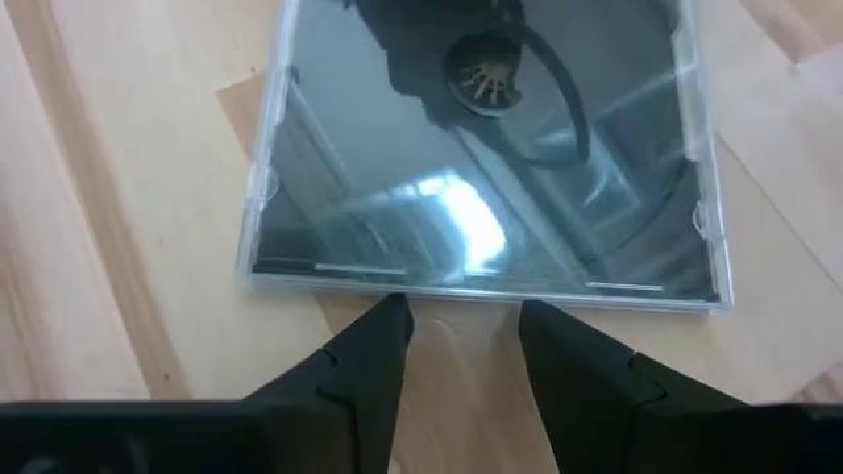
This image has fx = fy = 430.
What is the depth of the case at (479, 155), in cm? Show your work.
Real size ≈ 12.4 cm
Opposite edges: (254, 155), (714, 155)
Apparent size = 714 - 254 = 460 px
Depth = focal length * real size / apparent size = 430 * 12.4 / 460 = 11.6 cm
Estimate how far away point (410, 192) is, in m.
0.11
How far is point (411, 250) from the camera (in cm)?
10.6
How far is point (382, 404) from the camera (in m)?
0.08
